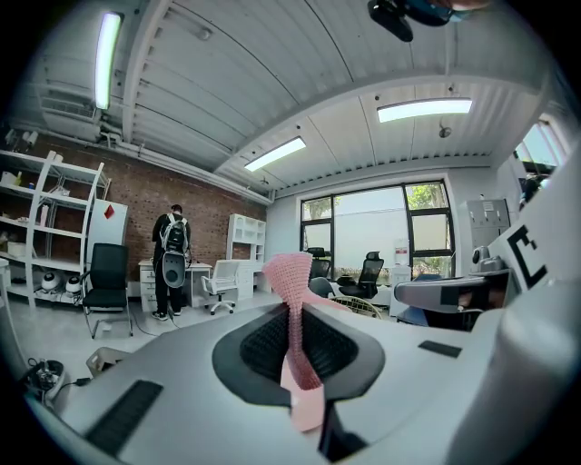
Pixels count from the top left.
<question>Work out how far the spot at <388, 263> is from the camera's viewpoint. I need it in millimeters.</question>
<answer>Close to 2348 mm.</answer>
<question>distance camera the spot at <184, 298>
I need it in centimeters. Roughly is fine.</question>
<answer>It's roughly 195 cm from the lens.</answer>
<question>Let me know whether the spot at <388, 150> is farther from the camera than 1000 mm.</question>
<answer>Yes</answer>
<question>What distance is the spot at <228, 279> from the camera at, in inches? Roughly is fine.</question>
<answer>I'd estimate 79 in.</answer>
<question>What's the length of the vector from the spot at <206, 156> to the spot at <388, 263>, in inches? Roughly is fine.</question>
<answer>Just about 163 in.</answer>
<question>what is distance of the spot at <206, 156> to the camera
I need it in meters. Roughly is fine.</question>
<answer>It's roughly 2.23 m from the lens.</answer>
